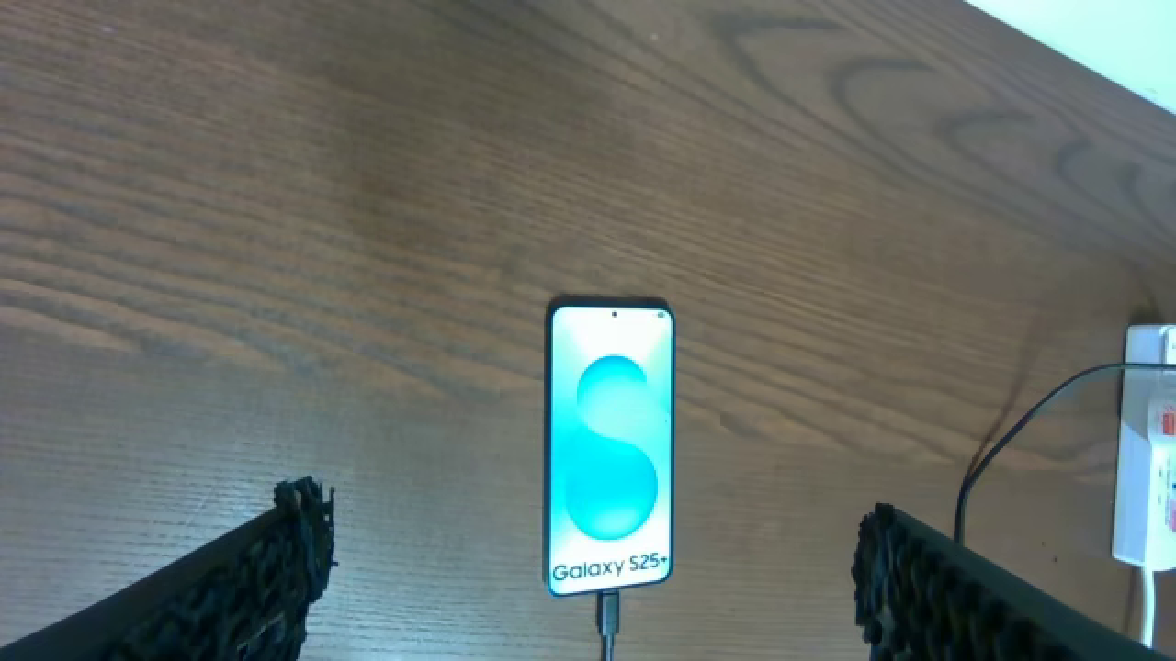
If the photo is flipped horizontally, on which side of the white adapter would the phone appear: right or left?
Answer:
Right
From the camera's view, which side of the white adapter should you push, right or left, to slide it away from the phone?
Answer:
Left
First claim: the phone is nearer the camera than the white adapter. Second claim: the white adapter is nearer the camera than the phone. Which is false, the first claim or the second claim?
Answer:
The second claim
Assuming the white adapter and the phone were identical in real size, which would cover more pixels, the white adapter or the phone?
Answer:
The phone
